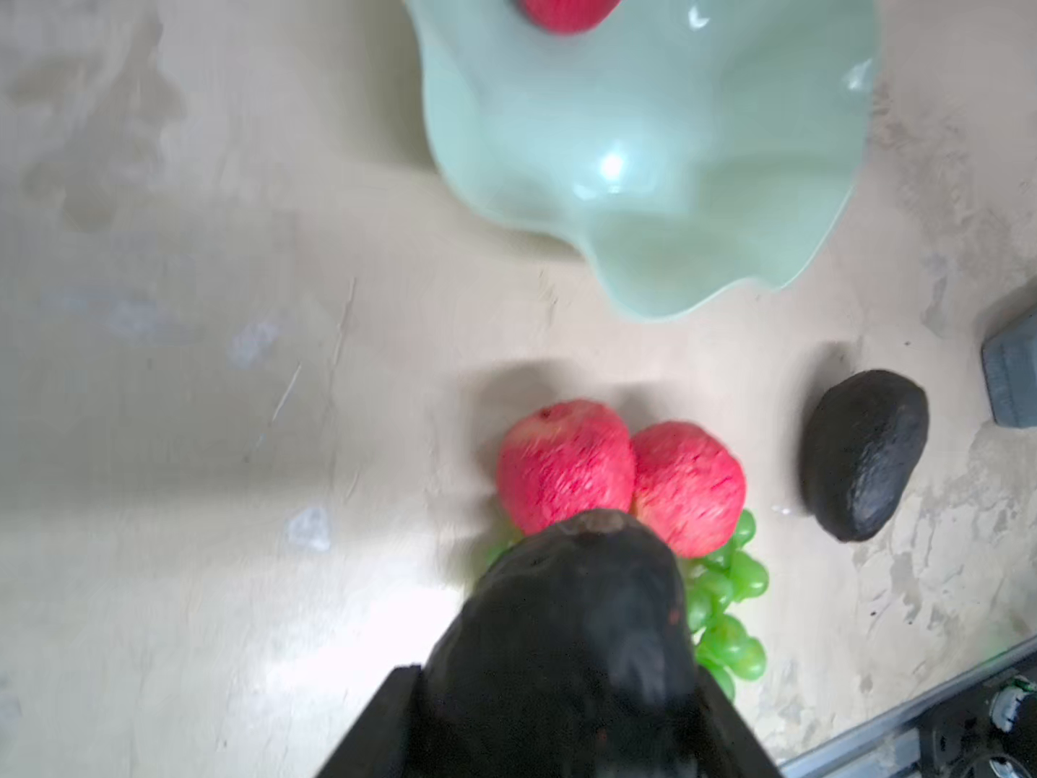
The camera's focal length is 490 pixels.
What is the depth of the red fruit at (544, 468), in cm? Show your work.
Physical size ≈ 5.4 cm
Opposite edges: (497, 480), (631, 448)
Size in the image = sqrt((631 - 497)^2 + (480 - 448)^2) = 138 px
Distance = focal length * physical size / size in the image = 490 * 5.4 / 138 = 19.2 cm
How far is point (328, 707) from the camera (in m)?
0.195
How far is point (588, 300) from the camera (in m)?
0.239
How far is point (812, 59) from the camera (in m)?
0.227
